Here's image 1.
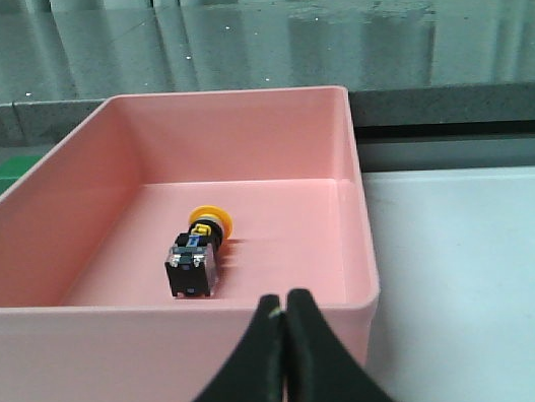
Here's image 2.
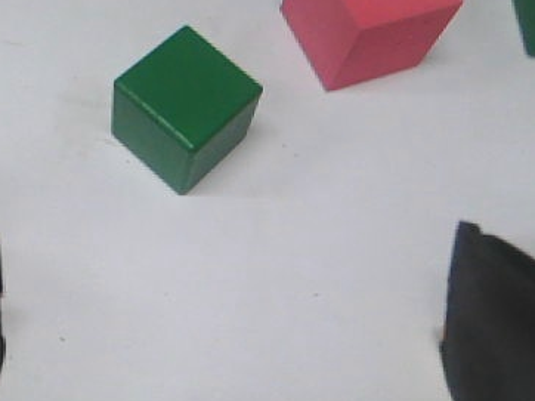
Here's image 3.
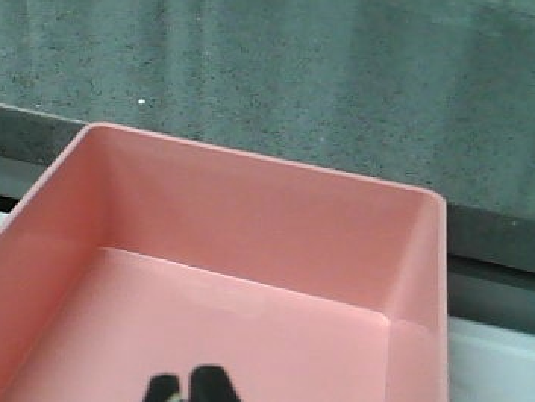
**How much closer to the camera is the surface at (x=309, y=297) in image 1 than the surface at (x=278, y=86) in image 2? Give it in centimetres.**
26.3 cm.

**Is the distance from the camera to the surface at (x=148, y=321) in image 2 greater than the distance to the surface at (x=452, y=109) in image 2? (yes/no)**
No.

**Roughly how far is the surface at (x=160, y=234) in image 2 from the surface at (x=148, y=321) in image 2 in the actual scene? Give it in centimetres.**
About 3.9 cm.

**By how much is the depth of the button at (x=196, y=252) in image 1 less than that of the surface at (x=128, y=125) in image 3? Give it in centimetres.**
14.7 cm.

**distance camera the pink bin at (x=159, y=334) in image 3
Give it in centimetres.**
About 46.5 cm.

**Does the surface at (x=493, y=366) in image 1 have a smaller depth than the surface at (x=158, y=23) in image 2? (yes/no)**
Yes.

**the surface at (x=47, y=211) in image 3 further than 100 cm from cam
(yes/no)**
No.

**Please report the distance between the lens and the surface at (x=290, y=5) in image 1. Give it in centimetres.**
About 96.9 cm.

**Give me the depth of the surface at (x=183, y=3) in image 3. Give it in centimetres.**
About 73.6 cm.

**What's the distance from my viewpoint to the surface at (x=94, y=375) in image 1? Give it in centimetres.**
About 25.8 cm.

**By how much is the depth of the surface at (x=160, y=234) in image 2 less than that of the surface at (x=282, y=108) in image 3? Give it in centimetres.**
23.7 cm.

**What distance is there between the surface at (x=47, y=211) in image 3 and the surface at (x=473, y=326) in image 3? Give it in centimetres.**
About 30.0 cm.

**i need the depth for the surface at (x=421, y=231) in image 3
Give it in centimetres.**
About 47.3 cm.

